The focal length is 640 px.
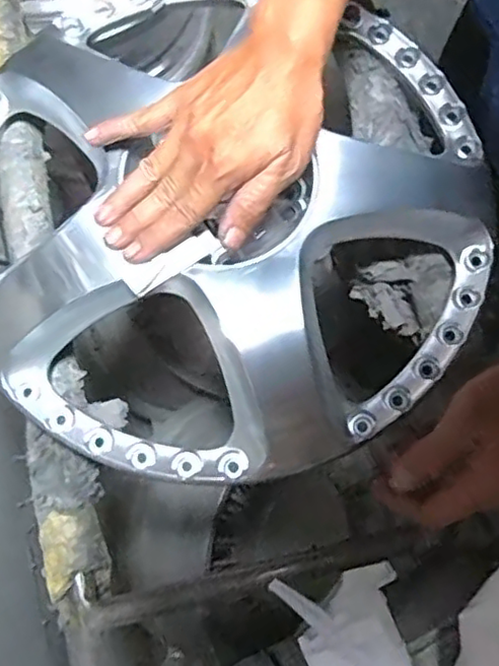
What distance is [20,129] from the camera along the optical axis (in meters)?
0.515

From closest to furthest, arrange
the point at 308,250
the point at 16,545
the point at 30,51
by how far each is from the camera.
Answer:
the point at 308,250 → the point at 30,51 → the point at 16,545

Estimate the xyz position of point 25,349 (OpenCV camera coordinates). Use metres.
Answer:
(-0.153, 0.011, 0.435)

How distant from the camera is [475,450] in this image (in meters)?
0.397

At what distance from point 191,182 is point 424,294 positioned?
208mm

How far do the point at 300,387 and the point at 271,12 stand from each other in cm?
27.1

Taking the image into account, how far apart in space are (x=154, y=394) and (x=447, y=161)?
54.3 cm

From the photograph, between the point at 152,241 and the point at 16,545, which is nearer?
the point at 152,241

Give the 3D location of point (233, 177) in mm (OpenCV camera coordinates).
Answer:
(-10, -98, 394)

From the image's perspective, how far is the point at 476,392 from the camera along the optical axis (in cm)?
41.2

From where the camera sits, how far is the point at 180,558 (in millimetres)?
750

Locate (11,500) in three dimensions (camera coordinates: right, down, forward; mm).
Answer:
(-348, 242, 949)

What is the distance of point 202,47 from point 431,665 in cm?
97.4

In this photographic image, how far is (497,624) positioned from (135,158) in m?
0.390

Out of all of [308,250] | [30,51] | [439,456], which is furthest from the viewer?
[30,51]

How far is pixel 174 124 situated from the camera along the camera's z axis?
0.415 meters

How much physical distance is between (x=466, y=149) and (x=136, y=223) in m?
0.270

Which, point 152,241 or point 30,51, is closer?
point 152,241

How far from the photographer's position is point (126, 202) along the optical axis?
429 mm

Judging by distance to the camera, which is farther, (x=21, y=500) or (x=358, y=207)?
(x=21, y=500)

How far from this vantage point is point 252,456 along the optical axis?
0.440 meters

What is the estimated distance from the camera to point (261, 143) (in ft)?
1.263

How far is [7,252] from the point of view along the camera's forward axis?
0.491 m
